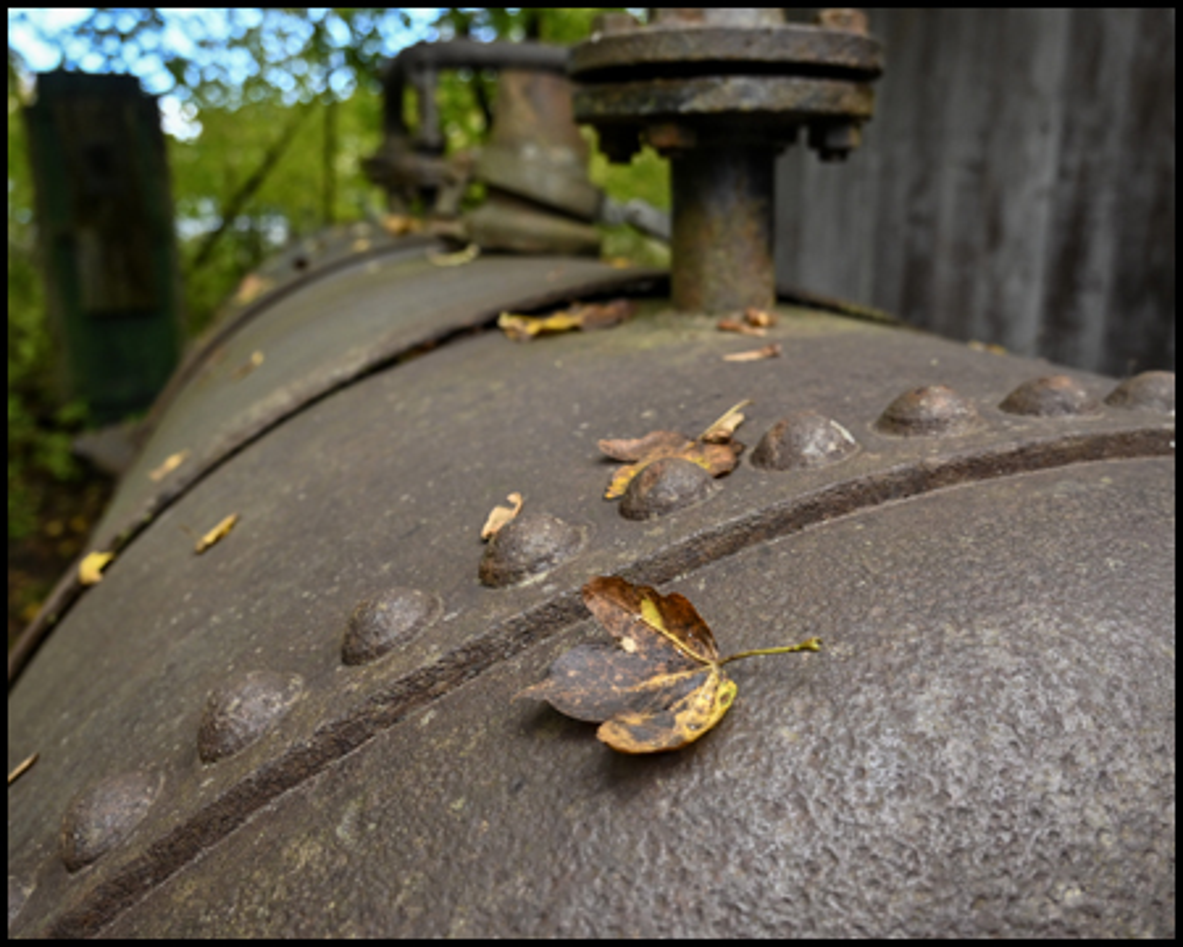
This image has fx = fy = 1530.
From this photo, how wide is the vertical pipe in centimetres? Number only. 6.1
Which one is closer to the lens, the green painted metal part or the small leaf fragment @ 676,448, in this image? small leaf fragment
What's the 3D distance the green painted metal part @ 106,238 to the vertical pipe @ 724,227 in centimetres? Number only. 153.3
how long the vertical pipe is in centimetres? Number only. 10.4
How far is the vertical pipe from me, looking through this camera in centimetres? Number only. 95.2
